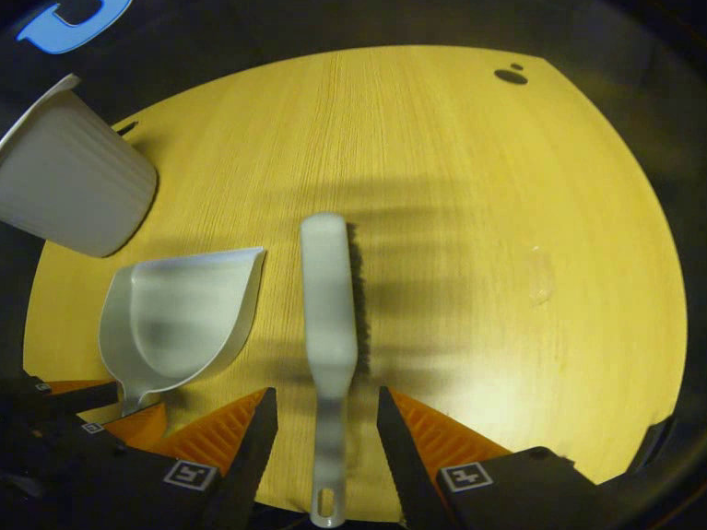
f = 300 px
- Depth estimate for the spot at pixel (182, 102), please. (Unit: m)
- 0.459 meters.
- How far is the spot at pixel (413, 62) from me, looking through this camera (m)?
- 0.374 meters.
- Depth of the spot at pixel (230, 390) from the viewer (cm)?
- 23.2 centimeters.
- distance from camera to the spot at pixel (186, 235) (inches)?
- 12.1 inches.
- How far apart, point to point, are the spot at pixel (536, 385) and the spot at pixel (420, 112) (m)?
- 0.357 meters.
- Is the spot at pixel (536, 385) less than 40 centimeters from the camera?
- Yes.
